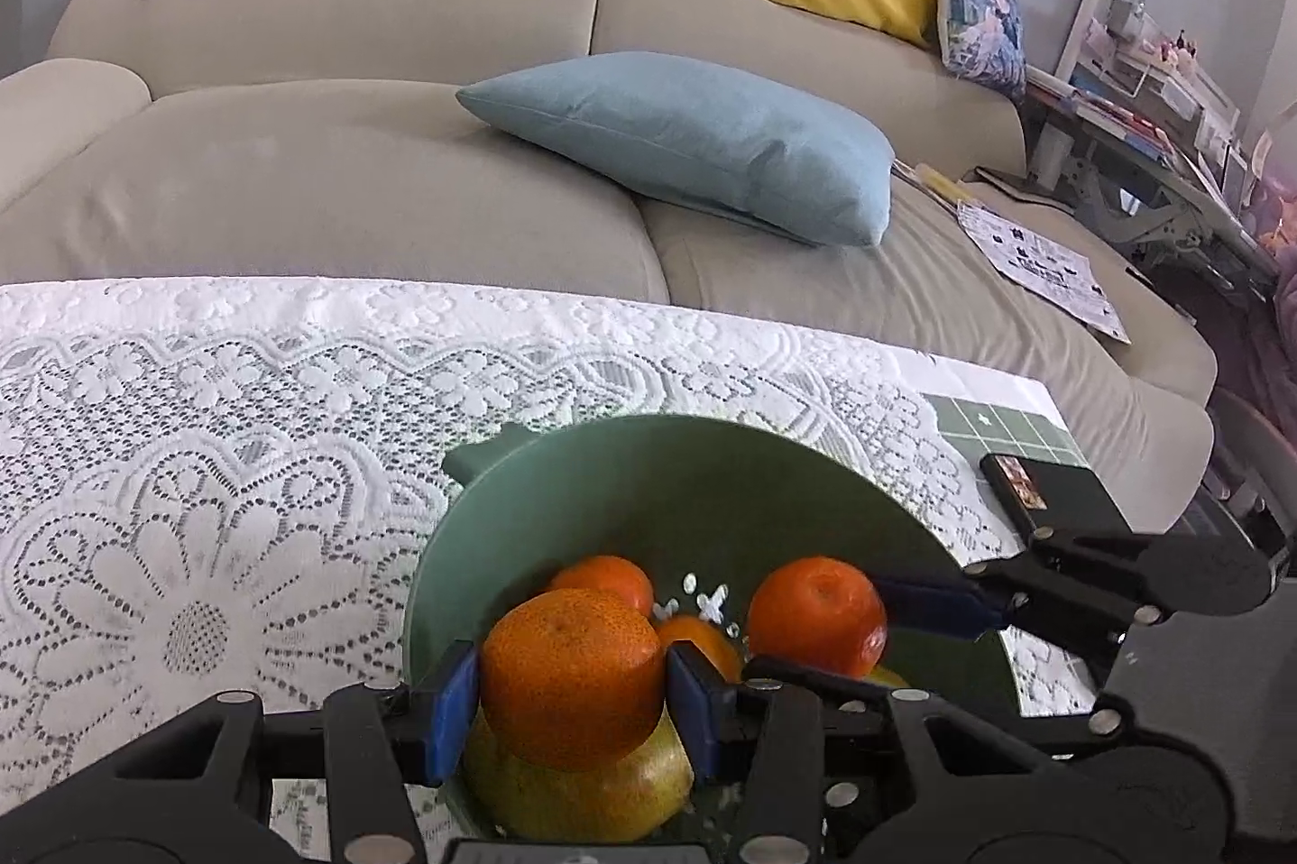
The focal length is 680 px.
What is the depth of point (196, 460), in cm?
29.6
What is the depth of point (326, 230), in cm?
47.9
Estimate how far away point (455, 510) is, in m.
0.196
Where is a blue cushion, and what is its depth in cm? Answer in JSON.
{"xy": [703, 136], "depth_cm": 57.1}
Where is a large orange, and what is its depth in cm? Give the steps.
Position in the image: (602, 568)
Opposite edges: (566, 568), (652, 592)
Apparent span = √((652 - 566)² + (592 - 568)²) = 89 px
True span ≈ 3.2 cm
Distance = focal length · true span / apparent span = 680 · 3.2 / 89 = 24.4 cm
